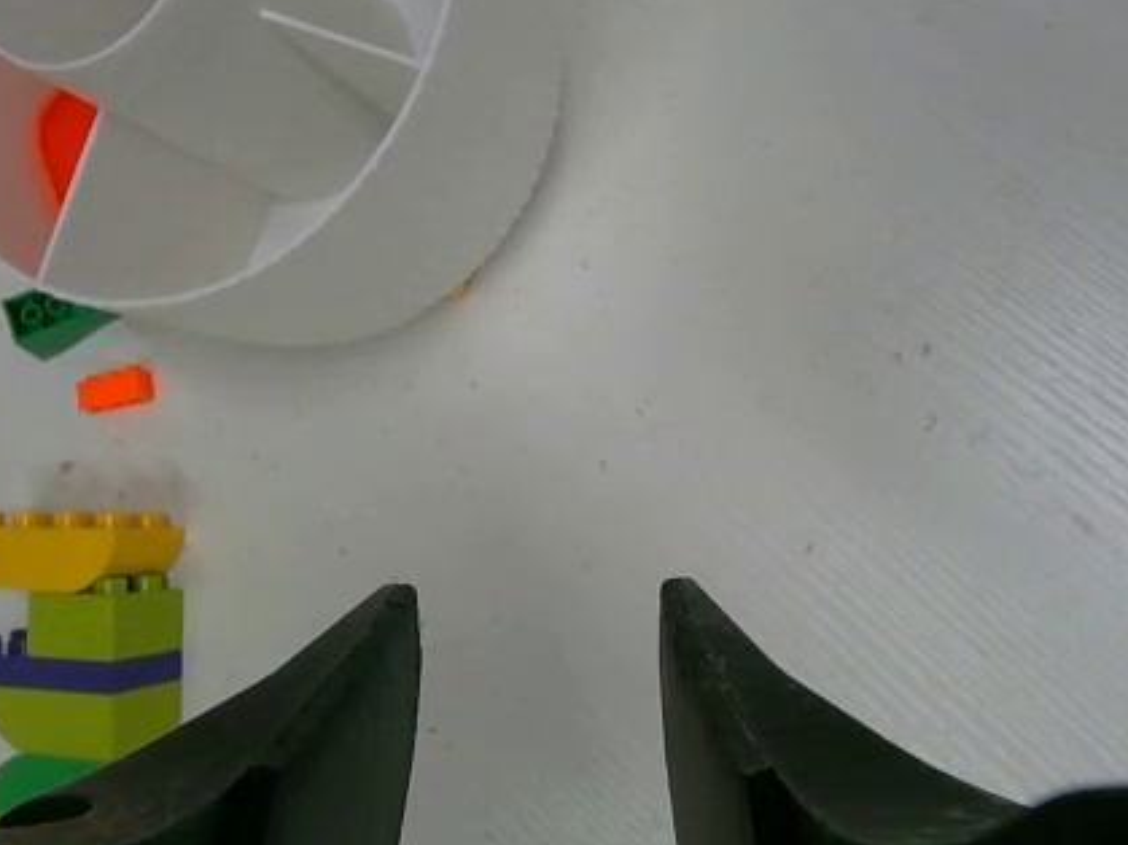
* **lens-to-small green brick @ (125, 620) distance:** 0.31 meters
